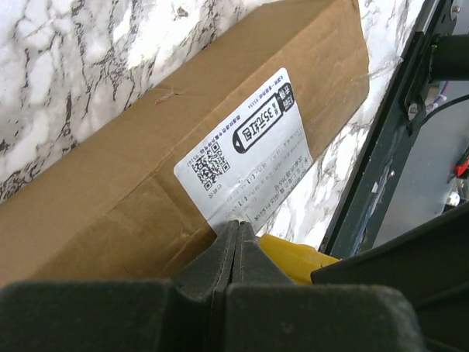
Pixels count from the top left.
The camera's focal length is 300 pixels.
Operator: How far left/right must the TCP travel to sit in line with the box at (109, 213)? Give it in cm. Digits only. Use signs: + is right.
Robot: -4.3
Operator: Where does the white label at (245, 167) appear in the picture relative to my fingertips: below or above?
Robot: above
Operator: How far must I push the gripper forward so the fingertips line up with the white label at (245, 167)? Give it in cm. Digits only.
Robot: 1.8
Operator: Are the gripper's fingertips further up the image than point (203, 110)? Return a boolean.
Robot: false
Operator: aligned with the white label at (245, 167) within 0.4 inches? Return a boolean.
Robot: false
